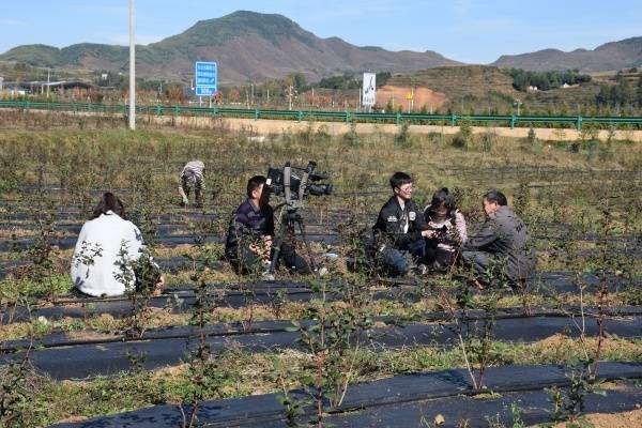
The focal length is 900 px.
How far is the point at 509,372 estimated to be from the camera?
6.01 m

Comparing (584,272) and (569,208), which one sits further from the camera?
(569,208)

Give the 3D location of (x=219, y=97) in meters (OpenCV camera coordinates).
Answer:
(-6.66, -7.64, 59.41)

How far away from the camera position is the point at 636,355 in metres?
6.55

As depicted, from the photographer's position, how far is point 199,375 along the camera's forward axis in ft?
14.6

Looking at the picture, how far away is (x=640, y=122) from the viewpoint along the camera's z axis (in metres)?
34.3

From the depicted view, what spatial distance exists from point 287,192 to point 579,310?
2955 mm

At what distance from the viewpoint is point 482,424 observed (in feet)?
16.4

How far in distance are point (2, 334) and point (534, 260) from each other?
4.88 meters

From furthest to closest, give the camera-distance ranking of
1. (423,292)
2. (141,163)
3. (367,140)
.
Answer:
(367,140) > (141,163) > (423,292)

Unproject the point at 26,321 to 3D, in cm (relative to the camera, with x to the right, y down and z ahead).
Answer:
(-230, 84, 704)

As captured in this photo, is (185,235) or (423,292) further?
(185,235)

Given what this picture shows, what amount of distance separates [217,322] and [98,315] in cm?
99

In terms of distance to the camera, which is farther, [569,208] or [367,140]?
[367,140]

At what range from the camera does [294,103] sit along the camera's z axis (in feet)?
202

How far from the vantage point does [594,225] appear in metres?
14.3

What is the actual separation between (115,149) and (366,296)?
60.5 ft

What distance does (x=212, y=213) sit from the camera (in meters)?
13.6

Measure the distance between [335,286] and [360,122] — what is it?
33601mm

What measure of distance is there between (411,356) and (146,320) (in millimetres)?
2056

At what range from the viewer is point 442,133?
108ft

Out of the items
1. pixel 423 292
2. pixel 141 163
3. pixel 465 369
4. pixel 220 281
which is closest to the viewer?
pixel 465 369

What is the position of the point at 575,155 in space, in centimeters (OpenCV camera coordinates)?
(795, -182, 2822)
